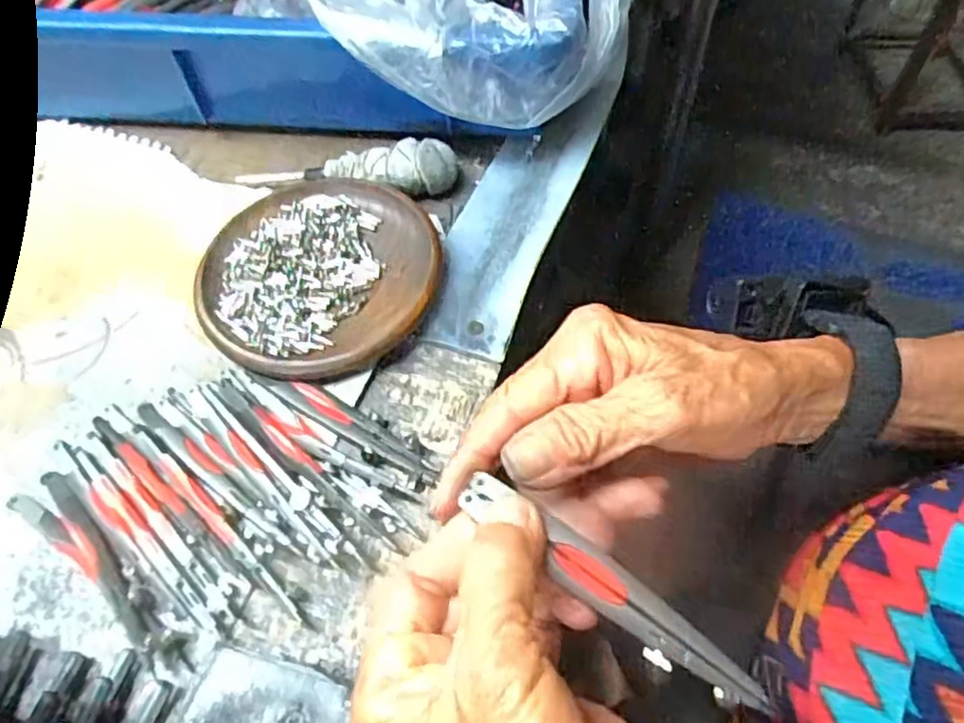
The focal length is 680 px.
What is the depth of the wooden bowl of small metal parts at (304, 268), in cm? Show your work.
Edges: (194, 281), (442, 281)
Actual span across the view ≈ 12.2 cm
Span in pixels = 442 - 194 = 248 px
Distance = focal length × actual span / span in pixels = 680 × 12.2 / 248 = 33.5 cm
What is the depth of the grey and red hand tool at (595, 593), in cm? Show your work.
Edges: (470, 481), (768, 713)
Actual span across the view ≈ 11.3 cm
Span in pixels = √((768 - 470)² + (713 - 481)²) = 378 px
Distance = focal length × actual span / span in pixels = 680 × 11.3 / 378 = 20.3 cm
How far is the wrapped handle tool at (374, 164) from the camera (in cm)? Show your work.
Edges: (235, 179), (459, 179)
Actual span across the view ≈ 12.4 cm
Span in pixels = 459 - 235 = 224 px
Distance = focal length × actual span / span in pixels = 680 × 12.4 / 224 = 37.6 cm
